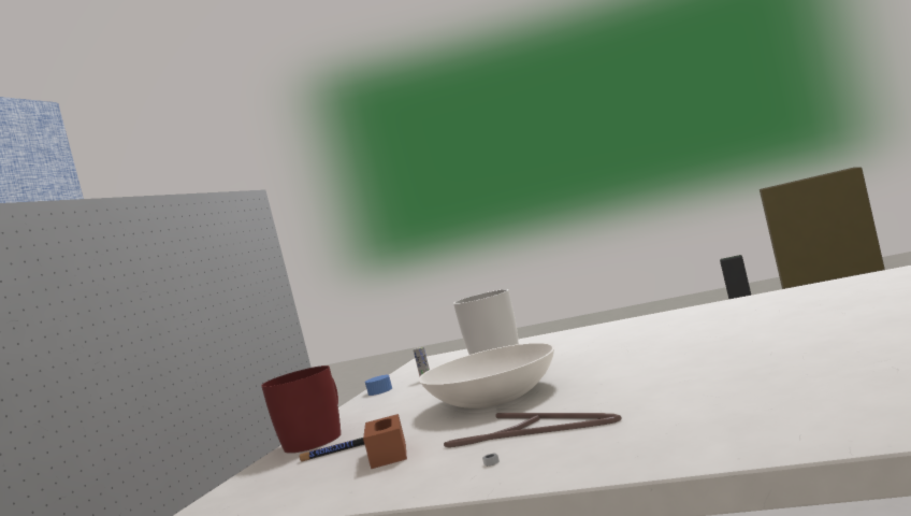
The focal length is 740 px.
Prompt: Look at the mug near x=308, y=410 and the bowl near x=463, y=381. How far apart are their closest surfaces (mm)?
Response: 105

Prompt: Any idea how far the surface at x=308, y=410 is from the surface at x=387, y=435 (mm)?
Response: 171

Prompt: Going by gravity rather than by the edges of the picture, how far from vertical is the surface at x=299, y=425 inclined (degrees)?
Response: 5

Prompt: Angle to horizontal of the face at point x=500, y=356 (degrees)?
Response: 61

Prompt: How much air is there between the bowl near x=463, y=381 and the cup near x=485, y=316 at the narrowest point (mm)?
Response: 96

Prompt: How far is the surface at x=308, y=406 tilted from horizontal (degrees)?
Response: 87

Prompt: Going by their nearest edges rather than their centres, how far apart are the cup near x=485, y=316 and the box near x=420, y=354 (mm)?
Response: 61

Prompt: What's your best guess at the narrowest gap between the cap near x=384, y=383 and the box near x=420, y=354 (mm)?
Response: 45

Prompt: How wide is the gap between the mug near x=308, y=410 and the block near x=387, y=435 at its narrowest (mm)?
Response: 100

